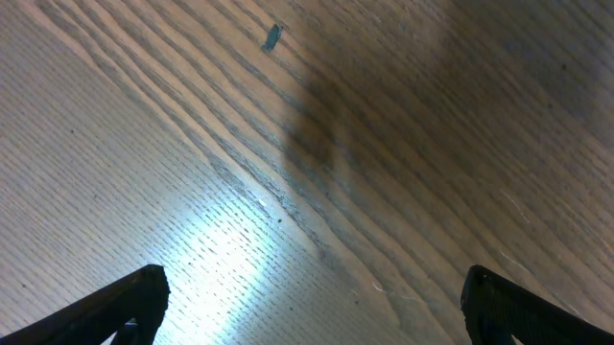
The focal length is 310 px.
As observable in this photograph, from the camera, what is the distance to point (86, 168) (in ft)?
0.584

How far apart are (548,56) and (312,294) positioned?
181 mm

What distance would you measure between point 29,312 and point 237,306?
13.2cm

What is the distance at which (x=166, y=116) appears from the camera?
0.564 ft

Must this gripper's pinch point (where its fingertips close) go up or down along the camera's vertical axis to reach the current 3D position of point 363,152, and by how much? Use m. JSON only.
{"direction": "up", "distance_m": 0.045}

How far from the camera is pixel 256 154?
0.566ft

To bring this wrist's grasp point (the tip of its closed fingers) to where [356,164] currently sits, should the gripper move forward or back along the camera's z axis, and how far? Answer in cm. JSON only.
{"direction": "forward", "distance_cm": 7.6}

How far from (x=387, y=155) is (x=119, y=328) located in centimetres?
13.8

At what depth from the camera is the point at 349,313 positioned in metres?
0.183

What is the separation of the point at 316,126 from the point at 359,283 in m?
0.093

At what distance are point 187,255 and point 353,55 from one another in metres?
0.147

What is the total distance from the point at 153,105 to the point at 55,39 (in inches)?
2.54

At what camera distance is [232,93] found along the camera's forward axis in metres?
0.168

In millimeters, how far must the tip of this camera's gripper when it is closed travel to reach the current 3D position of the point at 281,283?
93

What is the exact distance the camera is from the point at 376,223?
0.574 feet

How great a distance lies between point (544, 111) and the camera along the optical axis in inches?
6.40

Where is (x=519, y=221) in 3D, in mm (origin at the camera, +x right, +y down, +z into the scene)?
(117, 27, 171)

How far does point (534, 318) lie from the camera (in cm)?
6.2

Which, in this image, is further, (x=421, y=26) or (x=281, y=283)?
(x=281, y=283)

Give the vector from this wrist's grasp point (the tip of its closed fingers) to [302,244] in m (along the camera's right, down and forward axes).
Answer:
(-0.003, 0.007, 0.083)

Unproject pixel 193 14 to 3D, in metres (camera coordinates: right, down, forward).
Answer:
(-0.061, -0.084, 0.164)

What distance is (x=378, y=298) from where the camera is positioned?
0.593 ft

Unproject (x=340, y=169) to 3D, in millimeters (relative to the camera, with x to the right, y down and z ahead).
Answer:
(17, -2, 172)

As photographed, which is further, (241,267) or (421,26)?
(241,267)
